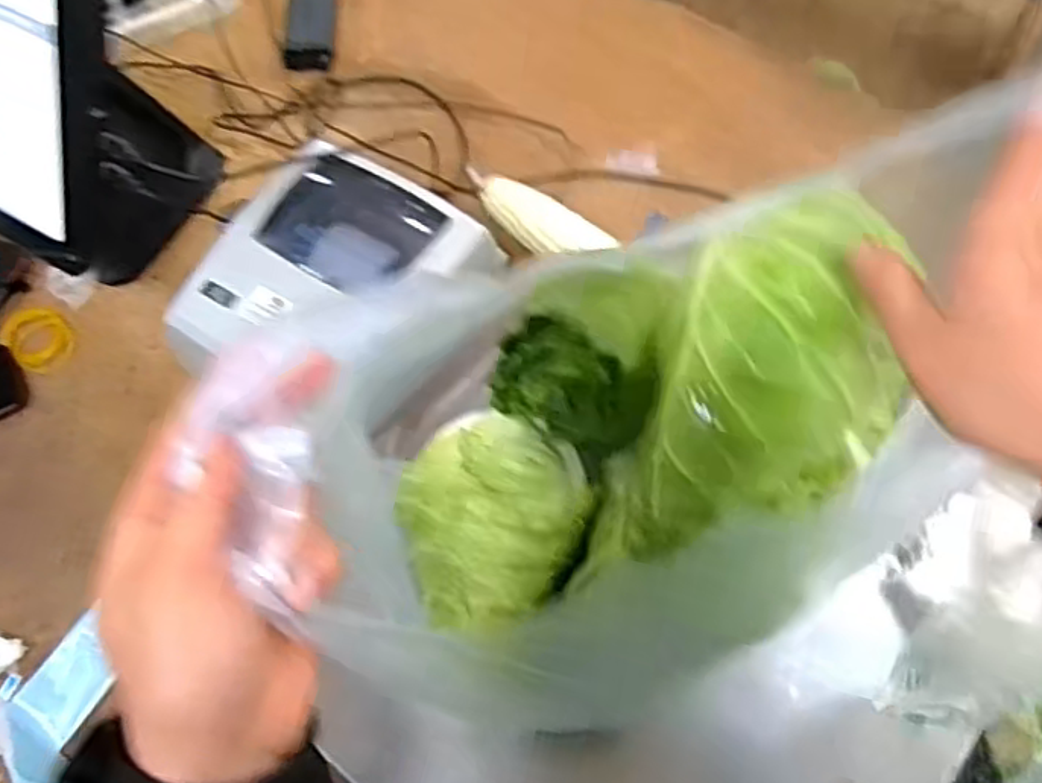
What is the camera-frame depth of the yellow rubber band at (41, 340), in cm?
89.5
